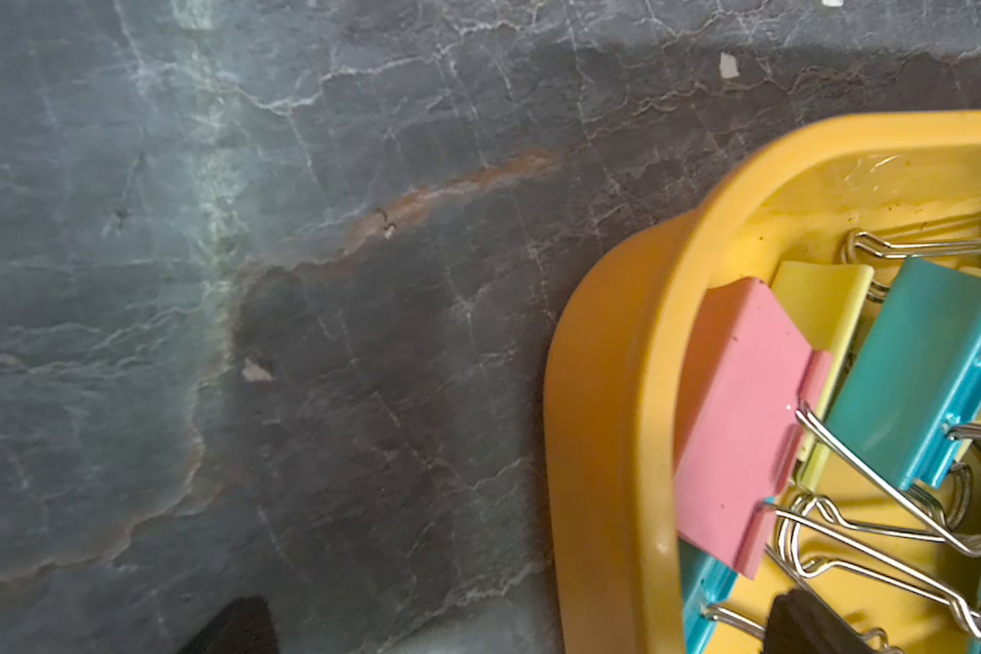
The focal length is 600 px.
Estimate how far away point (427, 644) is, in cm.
13.6
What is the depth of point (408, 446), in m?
0.137
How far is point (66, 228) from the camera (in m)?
0.116
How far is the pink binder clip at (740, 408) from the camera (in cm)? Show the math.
Real size ≈ 5.1 cm
Opposite edges: (690, 542), (780, 305)
Apparent size = √((780 − 690)² + (542 − 305)²) = 254 px
Distance = focal length × real size / apparent size = 600 × 5.1 / 254 = 12.0 cm
